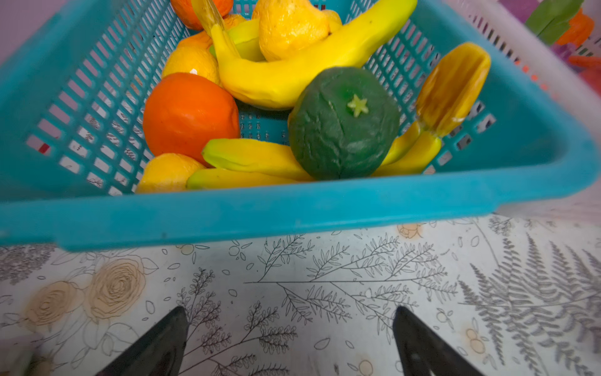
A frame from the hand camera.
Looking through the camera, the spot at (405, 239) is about 17.6 cm away.
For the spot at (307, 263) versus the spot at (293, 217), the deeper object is the spot at (307, 263).
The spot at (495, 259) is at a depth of 17.0 cm.
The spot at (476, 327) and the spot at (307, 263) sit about 12.3 cm from each other.
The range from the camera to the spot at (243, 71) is 17.2 cm.
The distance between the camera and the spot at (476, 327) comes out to 14.6 cm.
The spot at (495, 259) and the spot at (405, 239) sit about 7.1 cm from each other.
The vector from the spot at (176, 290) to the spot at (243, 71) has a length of 16.6 cm.
